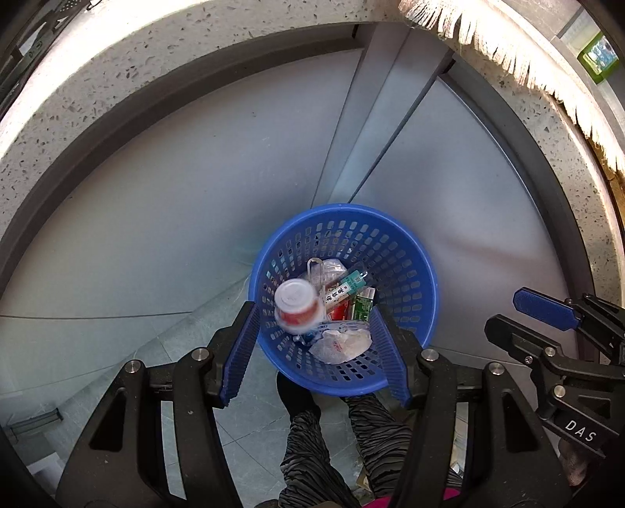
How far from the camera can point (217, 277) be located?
1.772ft

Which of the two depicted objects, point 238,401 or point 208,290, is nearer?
point 208,290

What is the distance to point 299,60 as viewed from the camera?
13.0cm

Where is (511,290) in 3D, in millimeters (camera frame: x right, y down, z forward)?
(225, 49, 203)

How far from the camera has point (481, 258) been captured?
0.232 m

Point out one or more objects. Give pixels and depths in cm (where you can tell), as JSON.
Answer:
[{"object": "floor tiles", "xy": [253, 410], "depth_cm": 70.7}, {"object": "red band", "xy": [297, 318]}]

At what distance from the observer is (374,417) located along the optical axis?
0.480 meters

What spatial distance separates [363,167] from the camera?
13.78 inches

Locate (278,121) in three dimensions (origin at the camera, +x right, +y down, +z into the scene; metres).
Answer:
(-0.030, -0.108, 0.186)

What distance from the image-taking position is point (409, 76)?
17.7 centimetres

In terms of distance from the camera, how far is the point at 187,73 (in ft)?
0.270

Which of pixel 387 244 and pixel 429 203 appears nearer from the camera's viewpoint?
pixel 429 203

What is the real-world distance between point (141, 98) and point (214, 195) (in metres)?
0.154

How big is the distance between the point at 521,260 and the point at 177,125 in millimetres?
314

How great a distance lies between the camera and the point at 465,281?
10.87 inches

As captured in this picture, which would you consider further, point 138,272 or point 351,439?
point 351,439

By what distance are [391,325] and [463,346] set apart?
372mm

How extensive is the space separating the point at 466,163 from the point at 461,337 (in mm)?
301
